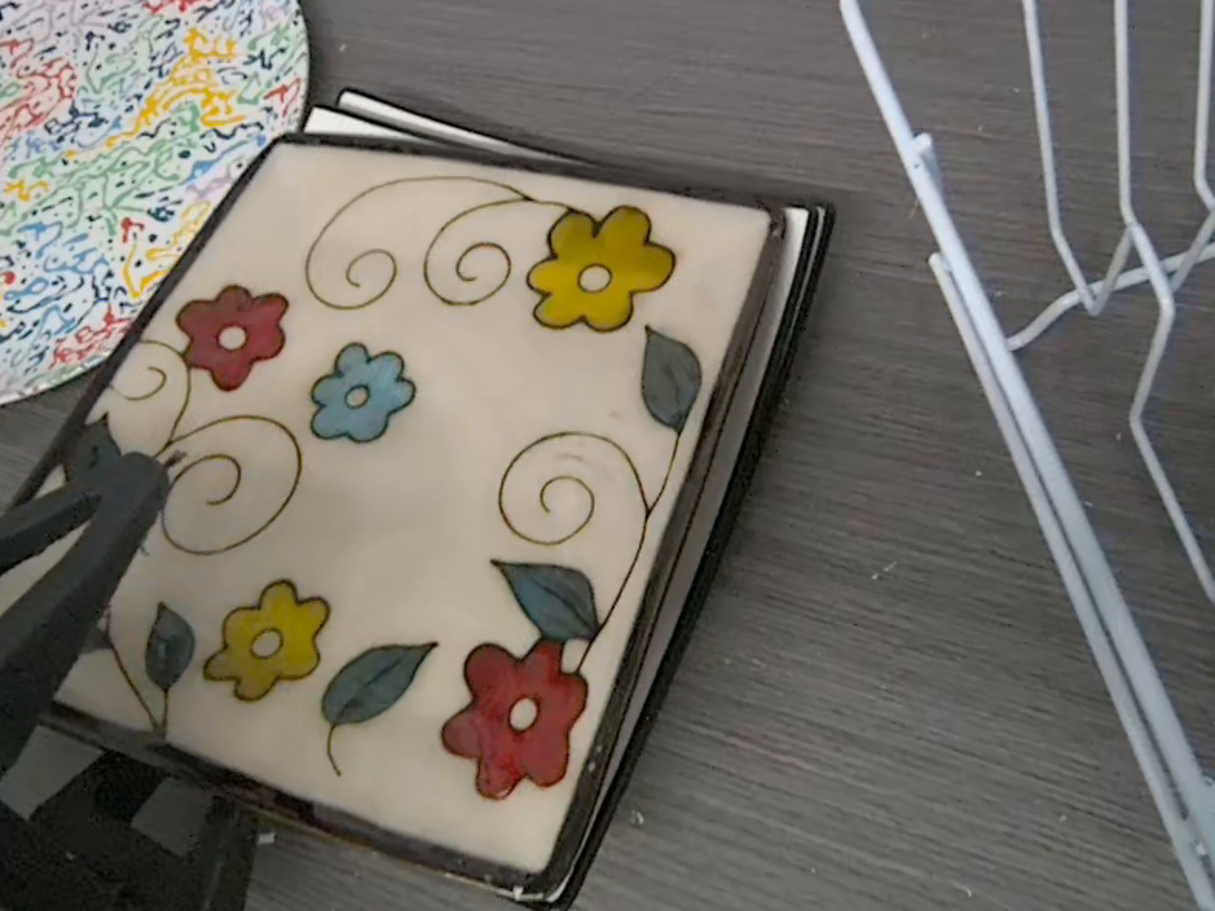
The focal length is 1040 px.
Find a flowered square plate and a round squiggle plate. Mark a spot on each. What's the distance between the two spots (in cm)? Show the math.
Flowered square plate: pixel (419, 380), depth ≈ 34.7 cm
Round squiggle plate: pixel (37, 155), depth ≈ 47.8 cm
Offset across the image ≈ 22.9 cm
Depth offset = 47.8 − 34.7 = 13.1 cm
Distance = √(offset across the image² + depth offset²) = √(22.9² + 13.1²) = 26.4 cm
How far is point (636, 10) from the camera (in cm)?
44.7
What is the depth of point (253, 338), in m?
0.366
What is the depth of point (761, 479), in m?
0.342
